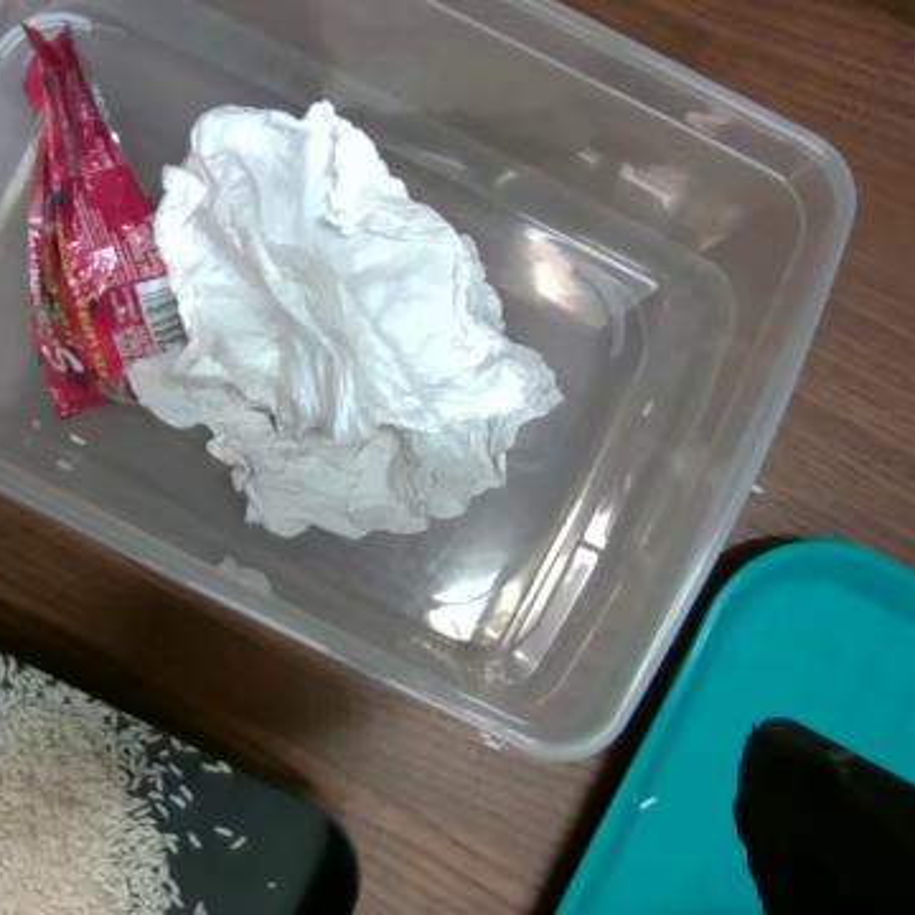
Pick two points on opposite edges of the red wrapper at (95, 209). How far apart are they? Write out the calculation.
Physical size ≈ 4.3 cm
Edges: (29, 226), (145, 197)
Size in pixels = √((145 − 29)² + (226 − 197)²) = 120 px
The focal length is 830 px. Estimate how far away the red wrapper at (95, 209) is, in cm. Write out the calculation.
Depth = focal length × physical size / size in pixels = 830 × 4.3 / 120 = 29.7 cm
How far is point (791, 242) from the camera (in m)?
0.238
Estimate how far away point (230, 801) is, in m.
0.305
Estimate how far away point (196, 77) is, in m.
0.332
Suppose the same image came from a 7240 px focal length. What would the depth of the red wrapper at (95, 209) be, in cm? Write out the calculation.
Depth = focal length × physical size / size in pixels = 7240 × 4.3 / 120 = 259.4 cm
